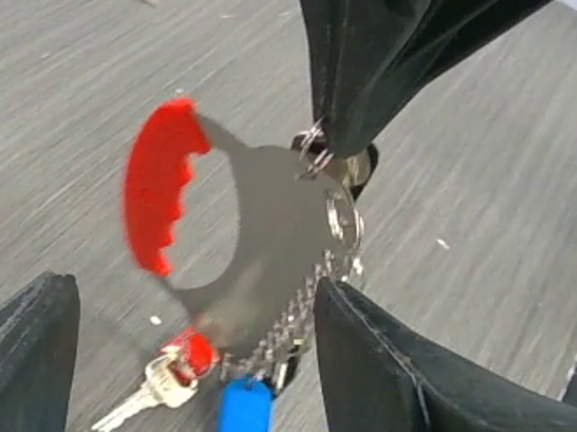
Down or up in the picture: which way must the silver key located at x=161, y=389 go to end up at the red handle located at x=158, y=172? Up
Quick one: is the red handle right or left of the gripper in the frame? Left
is the silver key sitting to the right of the fingers? Answer yes or no. No
